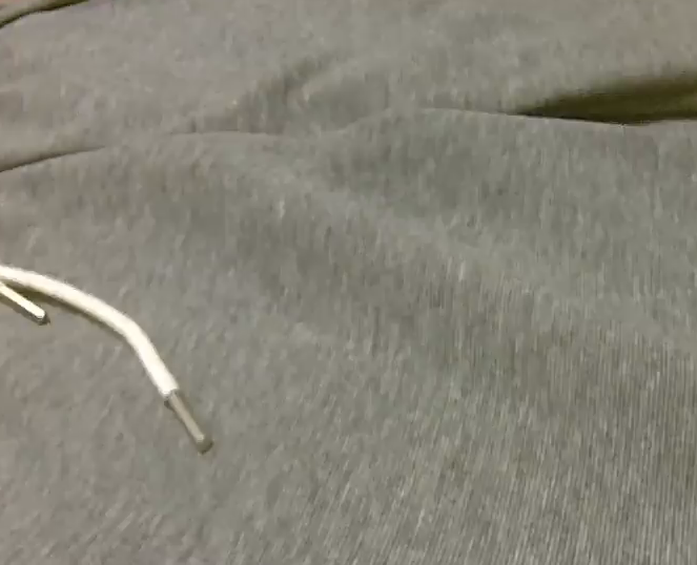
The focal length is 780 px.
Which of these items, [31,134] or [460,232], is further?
[31,134]

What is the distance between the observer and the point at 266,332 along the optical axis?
227mm

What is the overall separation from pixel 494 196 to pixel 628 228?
45 mm

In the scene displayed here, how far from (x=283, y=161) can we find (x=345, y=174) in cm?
2.5

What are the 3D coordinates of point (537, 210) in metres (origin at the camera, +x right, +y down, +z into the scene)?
(0.059, -0.024, 0.248)

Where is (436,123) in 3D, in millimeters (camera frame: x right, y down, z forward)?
(31, -59, 291)

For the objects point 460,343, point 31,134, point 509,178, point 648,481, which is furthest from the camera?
point 31,134

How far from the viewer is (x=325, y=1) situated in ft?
1.295

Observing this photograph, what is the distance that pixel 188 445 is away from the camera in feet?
0.662

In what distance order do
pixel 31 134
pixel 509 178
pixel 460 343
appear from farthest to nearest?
pixel 31 134 > pixel 509 178 > pixel 460 343

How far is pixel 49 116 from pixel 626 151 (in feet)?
0.841

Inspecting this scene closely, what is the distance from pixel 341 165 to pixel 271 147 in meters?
0.031

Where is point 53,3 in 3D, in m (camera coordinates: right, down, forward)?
(-0.195, -0.182, 0.467)

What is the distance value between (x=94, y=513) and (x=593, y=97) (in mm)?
234

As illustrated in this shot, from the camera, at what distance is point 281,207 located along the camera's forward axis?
0.266 meters

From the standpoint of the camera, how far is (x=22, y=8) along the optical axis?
0.468 meters

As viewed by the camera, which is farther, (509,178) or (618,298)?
(509,178)

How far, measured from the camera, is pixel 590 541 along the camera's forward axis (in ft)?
0.552

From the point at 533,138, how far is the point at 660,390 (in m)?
0.118

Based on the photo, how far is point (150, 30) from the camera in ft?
1.325

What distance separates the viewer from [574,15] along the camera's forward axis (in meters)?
0.349

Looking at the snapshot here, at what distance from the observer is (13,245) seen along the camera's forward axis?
28.2cm

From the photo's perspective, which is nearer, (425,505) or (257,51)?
(425,505)
